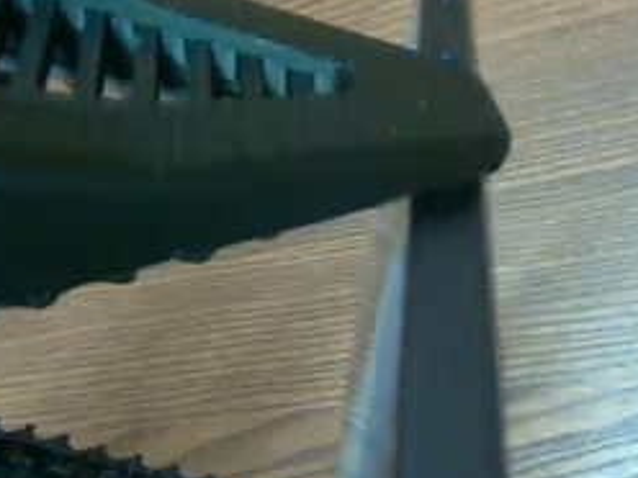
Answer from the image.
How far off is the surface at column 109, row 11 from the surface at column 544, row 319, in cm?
roughly 30.4 cm

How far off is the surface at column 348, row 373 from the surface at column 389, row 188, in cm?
roughly 30.7 cm

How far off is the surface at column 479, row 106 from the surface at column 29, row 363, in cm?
roughly 39.9 cm

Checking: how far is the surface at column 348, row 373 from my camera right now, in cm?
About 37.8 cm.

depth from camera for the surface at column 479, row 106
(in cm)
It's about 8.4 cm away.

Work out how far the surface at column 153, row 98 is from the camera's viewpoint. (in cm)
I'd estimate 7.5 cm.

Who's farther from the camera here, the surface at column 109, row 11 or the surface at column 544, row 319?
It would be the surface at column 544, row 319.

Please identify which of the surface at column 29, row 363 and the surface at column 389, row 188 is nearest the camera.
That's the surface at column 389, row 188.

